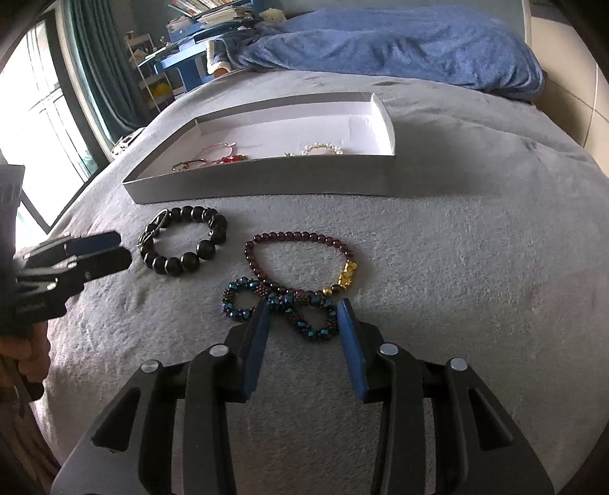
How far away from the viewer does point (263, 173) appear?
0.176 metres

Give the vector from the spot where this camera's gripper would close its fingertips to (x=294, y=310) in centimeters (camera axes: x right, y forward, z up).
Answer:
(-0.5, -0.5, 0.3)

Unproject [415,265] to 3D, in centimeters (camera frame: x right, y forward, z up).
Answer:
(7.0, 13.2, -0.9)

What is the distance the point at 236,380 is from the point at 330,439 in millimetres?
56

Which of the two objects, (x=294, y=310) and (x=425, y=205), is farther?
(x=425, y=205)

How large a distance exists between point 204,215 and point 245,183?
1.71 inches

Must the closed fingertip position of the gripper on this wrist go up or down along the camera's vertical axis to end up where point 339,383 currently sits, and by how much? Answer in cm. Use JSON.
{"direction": "down", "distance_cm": 2.7}

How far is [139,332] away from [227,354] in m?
0.103

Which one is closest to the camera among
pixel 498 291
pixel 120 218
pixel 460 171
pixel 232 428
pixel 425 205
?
pixel 232 428

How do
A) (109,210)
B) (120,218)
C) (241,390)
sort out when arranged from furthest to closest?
1. (109,210)
2. (120,218)
3. (241,390)

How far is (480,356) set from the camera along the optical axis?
88mm

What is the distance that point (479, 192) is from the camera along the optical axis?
0.537ft

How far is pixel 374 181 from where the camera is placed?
0.539ft

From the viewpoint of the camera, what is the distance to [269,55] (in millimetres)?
693

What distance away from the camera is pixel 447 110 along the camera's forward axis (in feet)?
1.024

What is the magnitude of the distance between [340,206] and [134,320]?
179mm

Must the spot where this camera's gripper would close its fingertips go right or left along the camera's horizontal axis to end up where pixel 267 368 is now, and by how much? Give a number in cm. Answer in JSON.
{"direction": "left", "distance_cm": 1.9}

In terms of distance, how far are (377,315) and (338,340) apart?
25 mm

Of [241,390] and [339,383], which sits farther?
[339,383]

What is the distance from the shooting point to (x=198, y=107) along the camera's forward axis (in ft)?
1.659

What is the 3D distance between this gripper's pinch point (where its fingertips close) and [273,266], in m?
0.038

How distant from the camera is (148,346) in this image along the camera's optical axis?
0.120 metres

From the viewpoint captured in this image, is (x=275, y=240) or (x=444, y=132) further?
(x=444, y=132)

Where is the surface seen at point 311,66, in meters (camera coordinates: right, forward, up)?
(0.039, 0.686, 0.690)

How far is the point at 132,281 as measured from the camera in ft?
0.522

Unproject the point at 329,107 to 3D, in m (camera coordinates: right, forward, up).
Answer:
(0.039, 0.284, 0.199)
